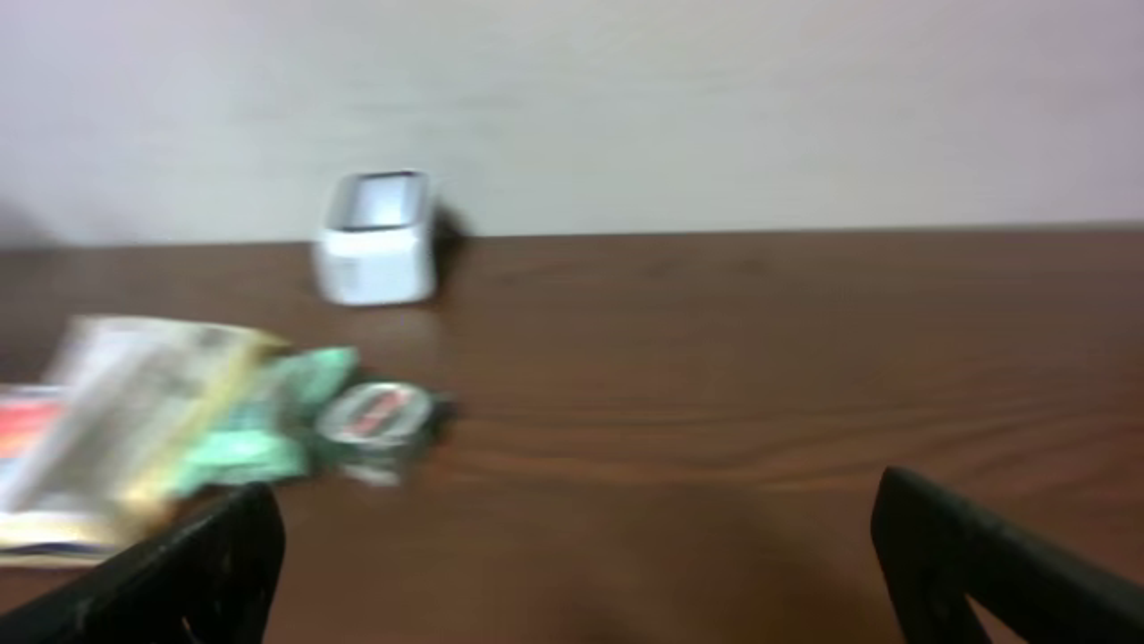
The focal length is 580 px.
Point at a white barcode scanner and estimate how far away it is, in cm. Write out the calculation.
Position in the image: (376, 267)
Endpoints: (316, 242), (434, 235)
Apparent size = sqrt((434 - 316)^2 + (242 - 235)^2) = 118 px
Physical size ≈ 9.7 cm
Depth = focal length * physical size / apparent size = 580 * 9.7 / 118 = 47.7 cm
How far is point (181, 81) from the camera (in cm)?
57.8
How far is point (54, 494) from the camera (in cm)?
27.7
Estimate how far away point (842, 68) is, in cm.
50.5
